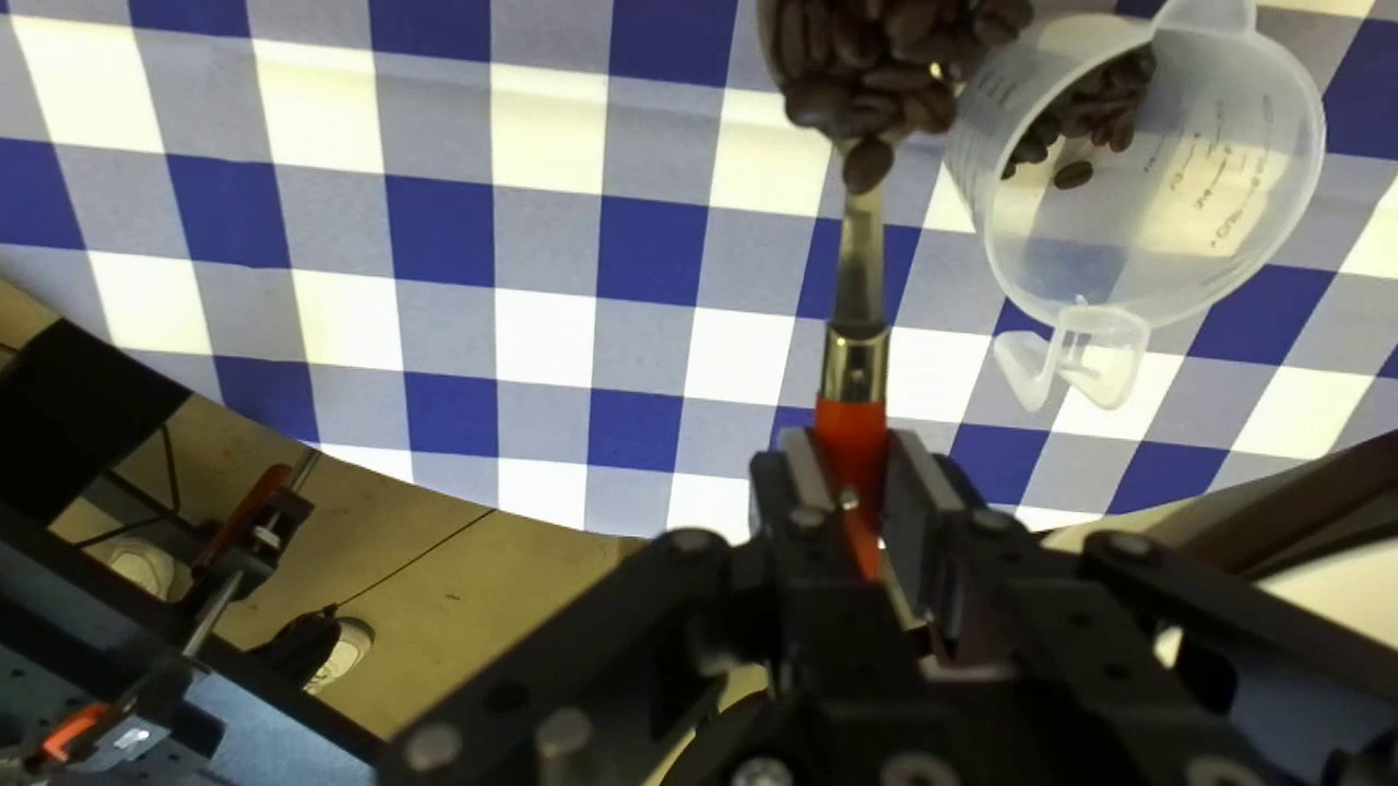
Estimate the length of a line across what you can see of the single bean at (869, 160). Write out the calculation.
Physical size ≈ 1.1 cm
Edge pixels: (851, 192), (881, 140)
Size in pixels = sqrt((881 - 851)^2 + (192 - 140)^2) = 60 px
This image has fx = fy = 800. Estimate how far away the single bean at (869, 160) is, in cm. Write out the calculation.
Distance = focal length * physical size / size in pixels = 800 * 1.1 / 60 = 14.7 cm
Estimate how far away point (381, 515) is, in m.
1.495
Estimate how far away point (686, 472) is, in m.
0.380
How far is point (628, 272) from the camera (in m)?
0.321
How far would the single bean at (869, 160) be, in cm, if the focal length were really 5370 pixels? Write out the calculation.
Distance = focal length * physical size / size in pixels = 5370 * 1.1 / 60 = 98.5 cm
